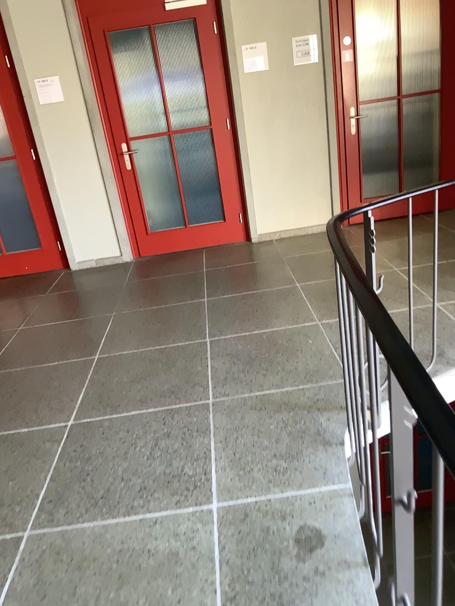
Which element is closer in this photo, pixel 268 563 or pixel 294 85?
pixel 268 563

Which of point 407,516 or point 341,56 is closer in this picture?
point 407,516

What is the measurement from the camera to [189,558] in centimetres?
164

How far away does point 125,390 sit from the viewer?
2.68m

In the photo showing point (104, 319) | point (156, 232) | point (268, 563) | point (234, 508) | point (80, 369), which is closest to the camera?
point (268, 563)

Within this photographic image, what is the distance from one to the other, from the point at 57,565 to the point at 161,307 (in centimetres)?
217

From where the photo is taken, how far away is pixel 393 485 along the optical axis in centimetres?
105

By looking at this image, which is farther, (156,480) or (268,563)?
(156,480)

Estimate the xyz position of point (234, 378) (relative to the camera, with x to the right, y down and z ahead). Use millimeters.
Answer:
(32, 405, 2643)

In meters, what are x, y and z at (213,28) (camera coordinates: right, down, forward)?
(-0.13, -2.31, 4.27)

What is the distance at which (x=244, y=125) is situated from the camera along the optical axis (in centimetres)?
455

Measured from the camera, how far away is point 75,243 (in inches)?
191

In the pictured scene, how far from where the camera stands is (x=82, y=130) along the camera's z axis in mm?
4480

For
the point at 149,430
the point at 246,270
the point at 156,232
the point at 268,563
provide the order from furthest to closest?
the point at 156,232, the point at 246,270, the point at 149,430, the point at 268,563

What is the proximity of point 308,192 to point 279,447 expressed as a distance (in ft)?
10.5

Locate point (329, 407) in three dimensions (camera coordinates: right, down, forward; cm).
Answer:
(46, 48, 231)

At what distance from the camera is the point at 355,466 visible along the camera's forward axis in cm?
149

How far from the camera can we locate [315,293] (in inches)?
139

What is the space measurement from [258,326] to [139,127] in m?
2.46

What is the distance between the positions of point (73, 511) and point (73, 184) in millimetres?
3421

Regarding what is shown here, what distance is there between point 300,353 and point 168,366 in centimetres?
75

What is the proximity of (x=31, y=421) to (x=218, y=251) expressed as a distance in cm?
264

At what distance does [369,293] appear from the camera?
1317 mm
